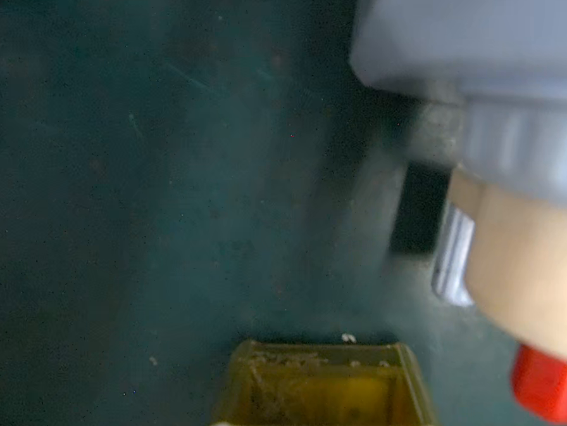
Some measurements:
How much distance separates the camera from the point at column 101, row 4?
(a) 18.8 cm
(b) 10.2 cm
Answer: b
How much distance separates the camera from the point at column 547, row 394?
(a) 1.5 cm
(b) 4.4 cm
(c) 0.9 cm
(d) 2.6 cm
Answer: b
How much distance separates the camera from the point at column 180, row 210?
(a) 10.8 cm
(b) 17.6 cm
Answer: a
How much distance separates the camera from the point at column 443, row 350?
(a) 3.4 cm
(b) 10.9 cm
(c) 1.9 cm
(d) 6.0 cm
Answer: b
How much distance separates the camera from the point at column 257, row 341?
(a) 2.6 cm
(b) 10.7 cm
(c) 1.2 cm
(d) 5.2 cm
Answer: b
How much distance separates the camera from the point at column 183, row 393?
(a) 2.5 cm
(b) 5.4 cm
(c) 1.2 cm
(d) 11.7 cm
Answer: d
